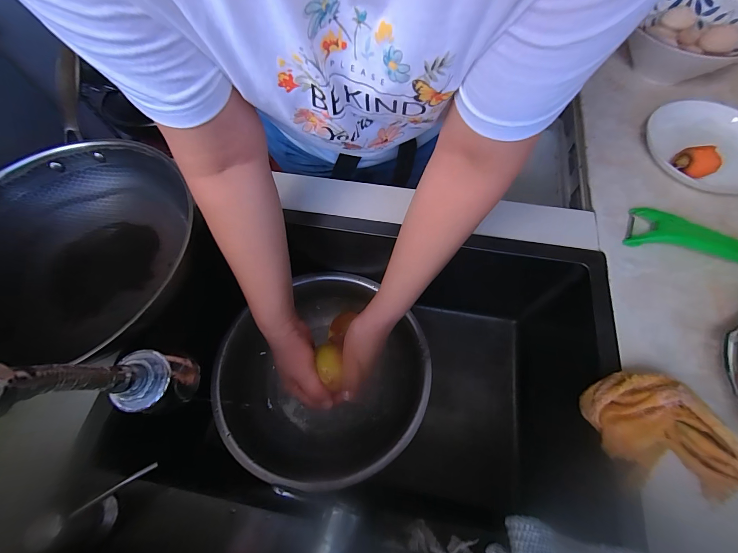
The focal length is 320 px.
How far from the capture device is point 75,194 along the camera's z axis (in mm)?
446

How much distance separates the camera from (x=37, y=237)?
423mm

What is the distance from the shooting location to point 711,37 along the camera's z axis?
51.3cm

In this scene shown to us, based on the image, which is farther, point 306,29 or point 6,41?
point 6,41

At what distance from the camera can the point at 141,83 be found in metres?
0.234

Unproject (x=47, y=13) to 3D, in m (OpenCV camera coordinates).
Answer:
(-0.190, -0.156, 0.189)

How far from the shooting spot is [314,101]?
0.279 meters

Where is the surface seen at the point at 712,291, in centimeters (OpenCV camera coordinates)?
(43.5, 2.0, 40.4)

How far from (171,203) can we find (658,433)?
0.604 m

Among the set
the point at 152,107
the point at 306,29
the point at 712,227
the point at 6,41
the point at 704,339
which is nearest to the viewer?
the point at 306,29

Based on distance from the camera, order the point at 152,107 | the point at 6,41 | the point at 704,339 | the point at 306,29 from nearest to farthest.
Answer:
1. the point at 306,29
2. the point at 152,107
3. the point at 704,339
4. the point at 6,41

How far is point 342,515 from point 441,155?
1.101 feet

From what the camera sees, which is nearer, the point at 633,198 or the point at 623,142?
the point at 633,198

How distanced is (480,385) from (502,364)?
0.177 ft

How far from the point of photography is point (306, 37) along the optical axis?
0.734 feet

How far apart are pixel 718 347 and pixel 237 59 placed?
0.571 meters

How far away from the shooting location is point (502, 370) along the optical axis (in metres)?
0.553

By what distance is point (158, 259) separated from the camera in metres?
0.434

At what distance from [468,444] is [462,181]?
416 millimetres

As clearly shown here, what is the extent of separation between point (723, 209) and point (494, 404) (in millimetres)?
429

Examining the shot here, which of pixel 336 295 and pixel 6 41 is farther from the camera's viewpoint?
pixel 6 41

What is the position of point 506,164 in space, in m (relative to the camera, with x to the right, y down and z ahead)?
(0.130, -0.106, 0.301)

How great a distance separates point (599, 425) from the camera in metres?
0.324
